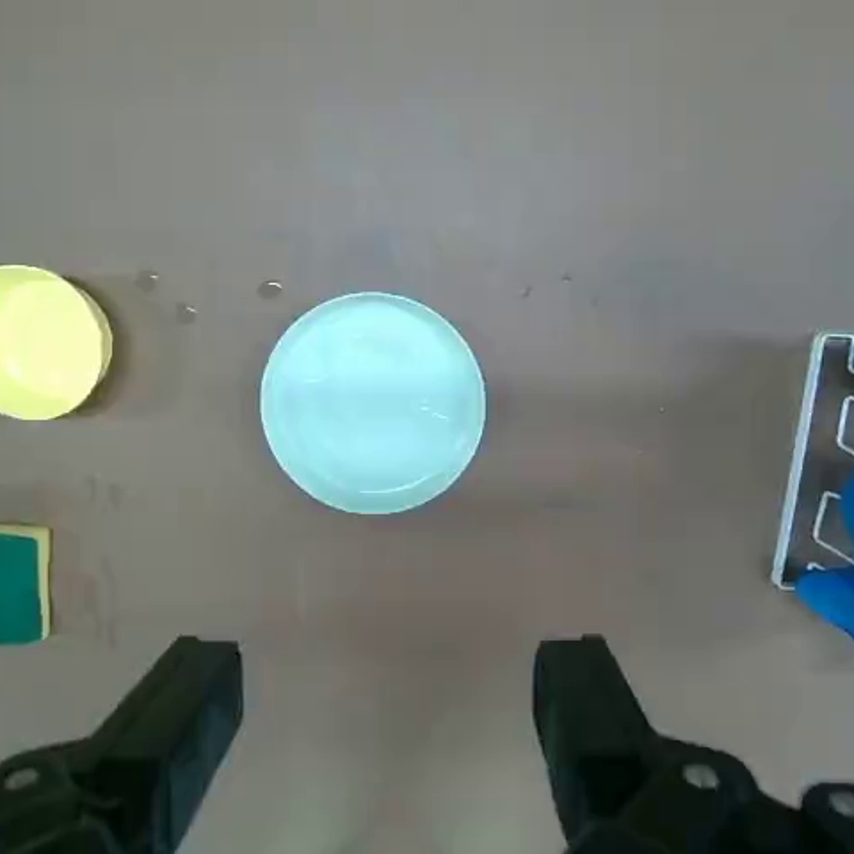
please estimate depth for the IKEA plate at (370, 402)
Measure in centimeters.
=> 58.0 cm
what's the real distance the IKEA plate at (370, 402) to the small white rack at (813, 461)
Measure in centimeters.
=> 38.9 cm
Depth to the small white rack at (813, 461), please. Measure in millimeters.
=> 598 mm
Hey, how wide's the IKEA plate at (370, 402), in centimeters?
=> 18.5 cm
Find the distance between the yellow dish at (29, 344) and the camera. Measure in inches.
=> 22.2 in
